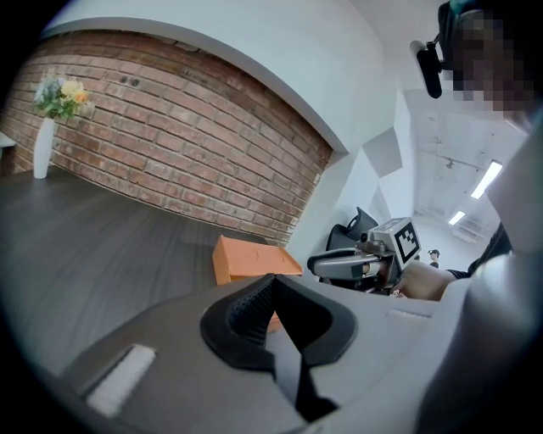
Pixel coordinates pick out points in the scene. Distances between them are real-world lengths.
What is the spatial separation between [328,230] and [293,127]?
0.571 meters

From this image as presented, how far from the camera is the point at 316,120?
19.85 inches

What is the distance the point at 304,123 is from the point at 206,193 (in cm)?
60.1

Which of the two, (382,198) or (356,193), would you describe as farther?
(382,198)

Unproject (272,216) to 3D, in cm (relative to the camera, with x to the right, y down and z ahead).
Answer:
(0.3, 0.6, 70.5)

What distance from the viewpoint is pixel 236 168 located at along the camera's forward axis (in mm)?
527

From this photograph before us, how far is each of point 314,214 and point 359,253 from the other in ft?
1.808

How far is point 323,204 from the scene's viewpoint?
0.692 m

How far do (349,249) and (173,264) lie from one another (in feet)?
1.291

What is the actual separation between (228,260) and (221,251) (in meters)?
0.049

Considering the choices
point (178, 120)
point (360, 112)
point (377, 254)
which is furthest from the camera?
point (360, 112)

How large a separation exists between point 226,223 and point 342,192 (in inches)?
23.94

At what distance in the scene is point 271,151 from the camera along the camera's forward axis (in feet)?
1.863

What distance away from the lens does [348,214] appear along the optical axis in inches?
27.62

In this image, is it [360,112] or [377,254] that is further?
[360,112]

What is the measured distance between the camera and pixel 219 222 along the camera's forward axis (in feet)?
1.897

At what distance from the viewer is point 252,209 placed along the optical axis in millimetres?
634

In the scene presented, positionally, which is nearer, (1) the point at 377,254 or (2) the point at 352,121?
(1) the point at 377,254

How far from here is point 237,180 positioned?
55.0cm

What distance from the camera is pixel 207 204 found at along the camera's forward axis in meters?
0.525

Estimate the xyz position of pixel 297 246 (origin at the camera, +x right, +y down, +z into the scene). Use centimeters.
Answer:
(15.4, 18.8, 76.2)

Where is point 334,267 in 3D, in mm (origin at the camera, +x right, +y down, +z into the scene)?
(92, 77, 171)

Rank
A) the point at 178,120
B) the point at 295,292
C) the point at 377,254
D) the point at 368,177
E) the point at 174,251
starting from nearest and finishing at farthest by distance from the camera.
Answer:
the point at 295,292
the point at 377,254
the point at 174,251
the point at 178,120
the point at 368,177
